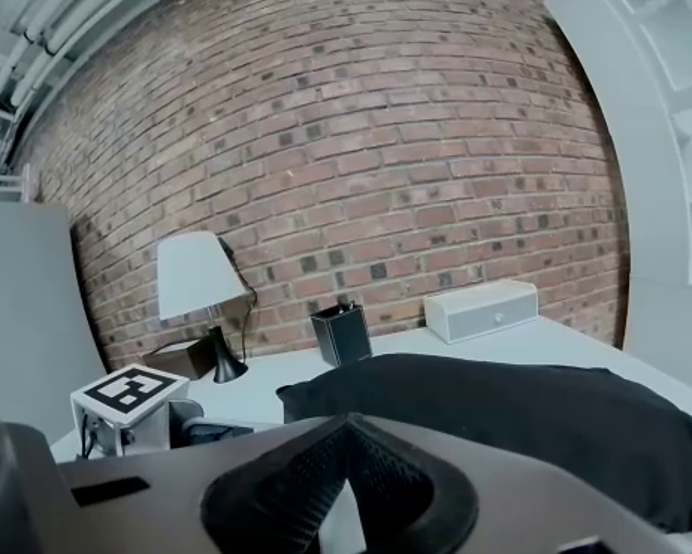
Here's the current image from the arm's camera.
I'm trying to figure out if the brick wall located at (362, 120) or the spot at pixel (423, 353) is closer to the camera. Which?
the spot at pixel (423, 353)

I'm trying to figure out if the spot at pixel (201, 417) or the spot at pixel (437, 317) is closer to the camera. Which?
the spot at pixel (201, 417)

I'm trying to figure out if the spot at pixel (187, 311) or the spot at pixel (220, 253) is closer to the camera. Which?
the spot at pixel (187, 311)

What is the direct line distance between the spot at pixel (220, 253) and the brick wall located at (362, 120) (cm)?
50.8 cm

